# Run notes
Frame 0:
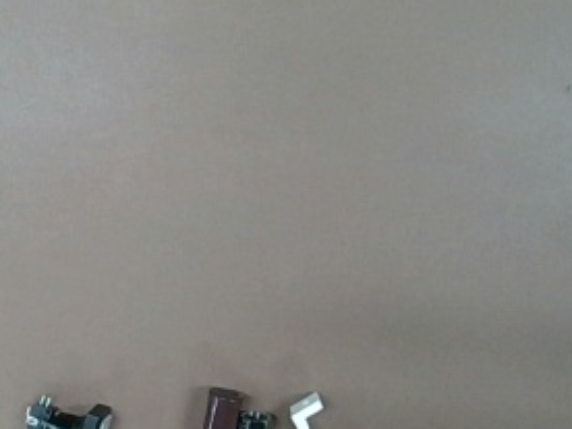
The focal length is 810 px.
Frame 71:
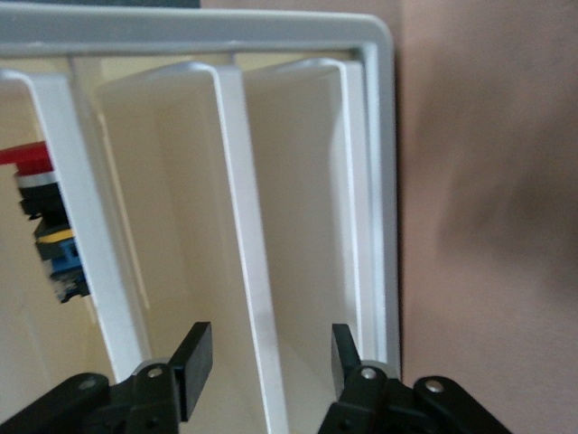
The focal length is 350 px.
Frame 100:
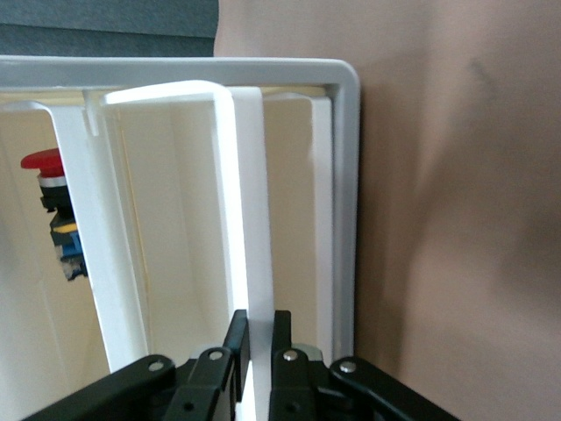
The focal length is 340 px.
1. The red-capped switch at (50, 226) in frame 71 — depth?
163 millimeters
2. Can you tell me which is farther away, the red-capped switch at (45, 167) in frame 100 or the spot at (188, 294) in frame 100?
the spot at (188, 294) in frame 100
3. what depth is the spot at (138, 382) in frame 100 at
101 millimeters
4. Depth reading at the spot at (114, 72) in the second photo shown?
146 millimeters
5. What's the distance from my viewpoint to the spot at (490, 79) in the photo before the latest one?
141 millimeters
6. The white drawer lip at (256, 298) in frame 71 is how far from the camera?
177 millimeters
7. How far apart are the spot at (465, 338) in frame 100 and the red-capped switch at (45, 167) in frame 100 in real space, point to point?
232 millimeters
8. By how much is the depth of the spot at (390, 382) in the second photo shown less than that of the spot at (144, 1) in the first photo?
494 millimeters
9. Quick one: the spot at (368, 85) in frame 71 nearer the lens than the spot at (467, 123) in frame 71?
no
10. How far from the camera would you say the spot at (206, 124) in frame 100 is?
255 millimeters
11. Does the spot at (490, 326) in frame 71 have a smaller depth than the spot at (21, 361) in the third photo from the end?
yes
